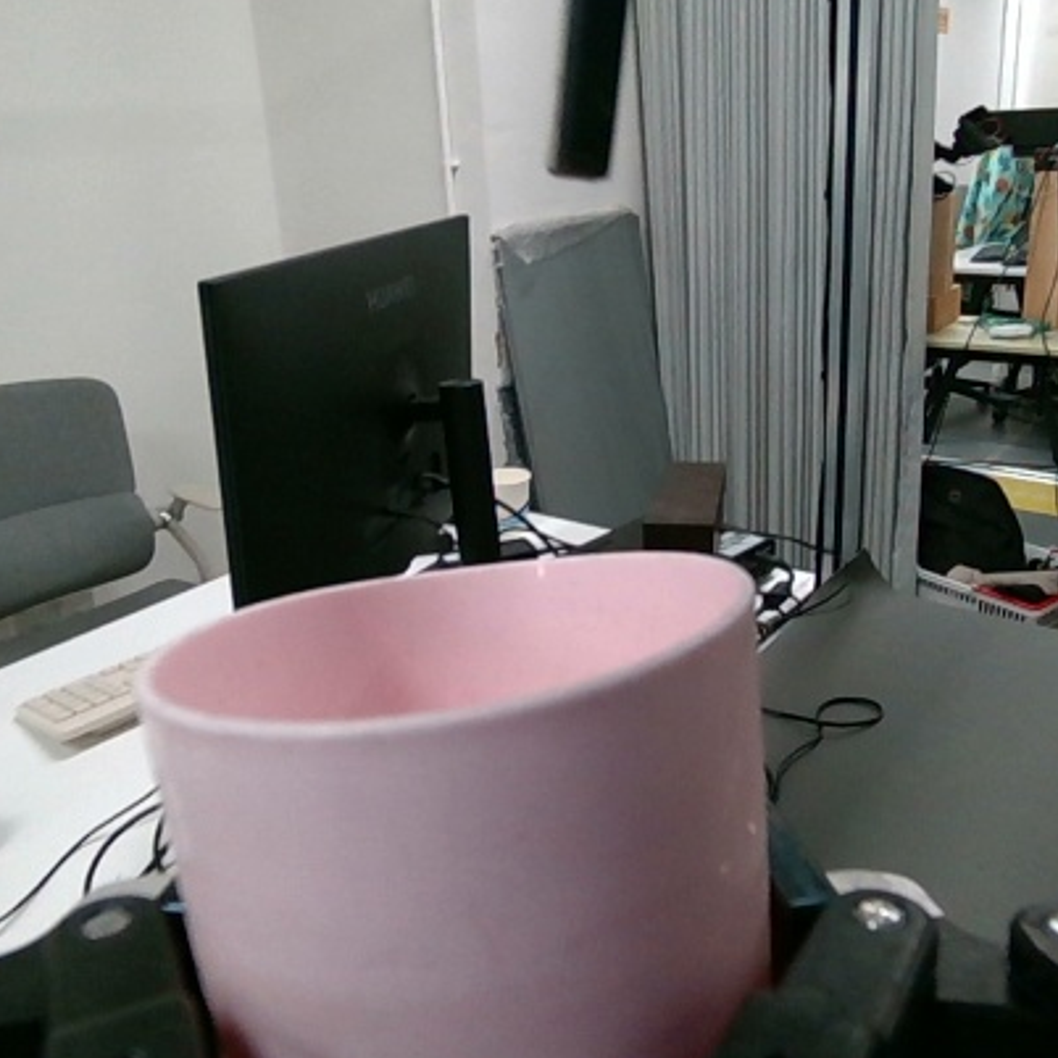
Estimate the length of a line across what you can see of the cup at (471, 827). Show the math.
Physical span: about 6.3 cm
Edge pixels: (171, 842), (765, 813)
Span in the image = sqrt((765 - 171)^2 + (842 - 813)^2) = 595 px
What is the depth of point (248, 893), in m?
0.097
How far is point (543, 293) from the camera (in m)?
2.321
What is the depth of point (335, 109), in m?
2.401
